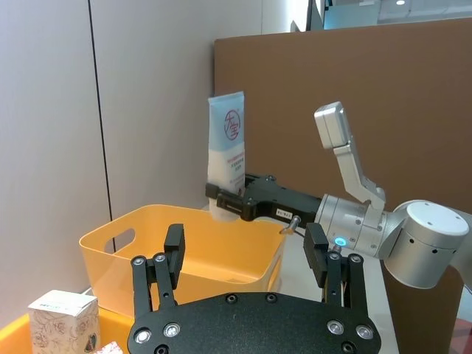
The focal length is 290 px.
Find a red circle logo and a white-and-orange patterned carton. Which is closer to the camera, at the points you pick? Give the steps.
Red circle logo: at (231, 121), depth ≈ 36.6 cm
White-and-orange patterned carton: at (64, 327), depth ≈ 31.2 cm
Compare the depths: 31.2 < 36.6
Answer: white-and-orange patterned carton
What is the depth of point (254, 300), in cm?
13.3
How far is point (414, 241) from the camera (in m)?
0.302
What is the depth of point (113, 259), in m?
0.404
